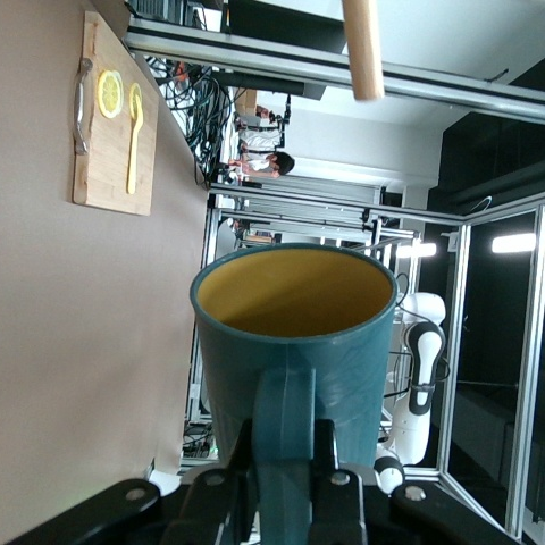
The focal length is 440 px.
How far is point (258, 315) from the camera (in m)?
0.20
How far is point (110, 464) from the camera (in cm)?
84.4
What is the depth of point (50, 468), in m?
0.56
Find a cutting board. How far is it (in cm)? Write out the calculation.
Position in the image: (102, 167)
Edge pixels: (111, 209), (122, 46)
Size in pixels = √((122 − 111)² + (209 − 46)²) = 163 px
True size ≈ 23.5 cm
Depth = focal length × true size / size in pixels = 440 × 23.5 / 163 = 63.4 cm
